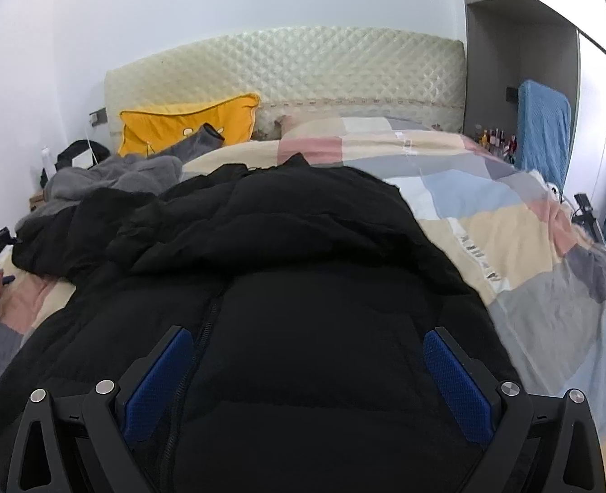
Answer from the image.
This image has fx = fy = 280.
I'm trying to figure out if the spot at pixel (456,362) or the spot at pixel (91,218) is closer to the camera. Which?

Pretty sure it's the spot at pixel (456,362).

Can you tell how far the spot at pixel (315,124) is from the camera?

About 916 millimetres.

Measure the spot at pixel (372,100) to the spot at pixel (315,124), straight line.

Roughly 340 millimetres.

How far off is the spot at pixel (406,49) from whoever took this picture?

About 918 millimetres from the camera.

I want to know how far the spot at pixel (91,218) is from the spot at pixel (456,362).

Around 541 millimetres, point to point.

